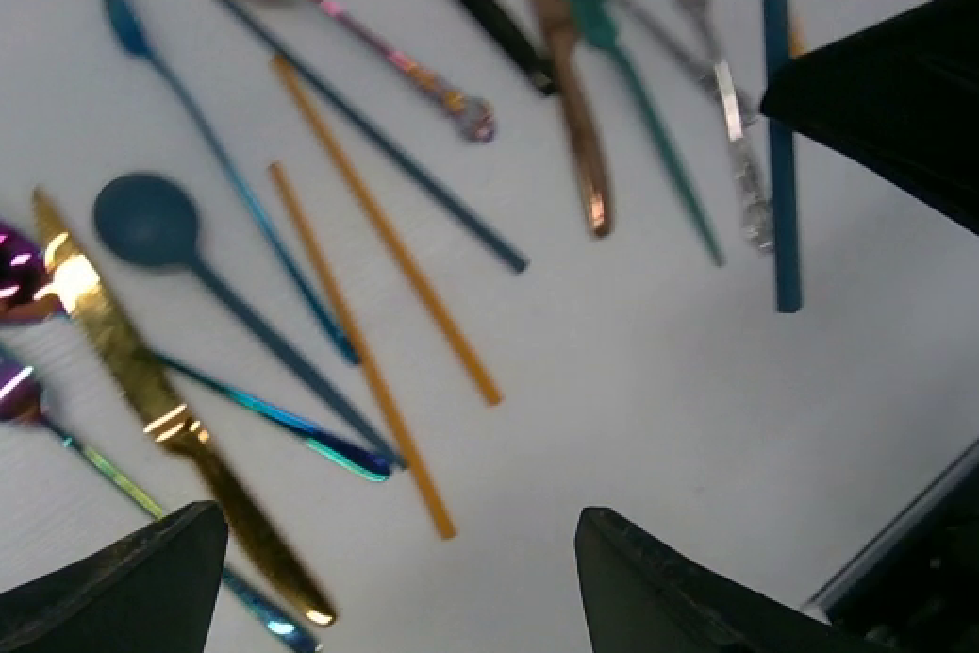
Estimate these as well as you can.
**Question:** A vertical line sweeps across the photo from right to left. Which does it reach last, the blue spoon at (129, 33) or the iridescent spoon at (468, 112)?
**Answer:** the blue spoon

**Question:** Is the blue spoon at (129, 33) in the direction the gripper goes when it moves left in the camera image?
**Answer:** yes

